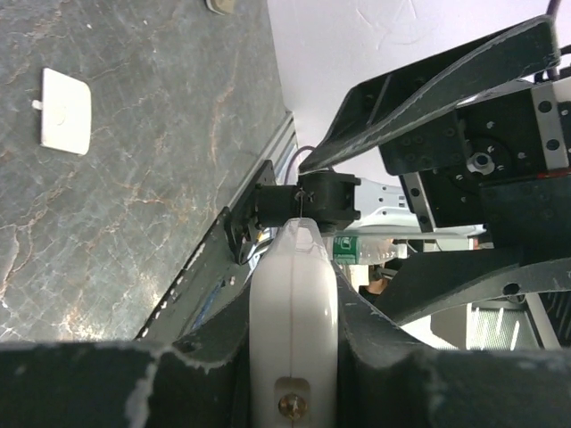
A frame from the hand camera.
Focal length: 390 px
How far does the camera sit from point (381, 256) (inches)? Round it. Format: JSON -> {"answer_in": 34}
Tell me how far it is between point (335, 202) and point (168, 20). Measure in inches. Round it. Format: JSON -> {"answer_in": 11}
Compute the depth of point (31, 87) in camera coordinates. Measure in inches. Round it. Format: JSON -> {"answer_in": 9}
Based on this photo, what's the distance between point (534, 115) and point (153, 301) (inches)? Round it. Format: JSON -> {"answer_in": 12}
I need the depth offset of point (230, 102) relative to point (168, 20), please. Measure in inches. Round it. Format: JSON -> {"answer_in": 6}
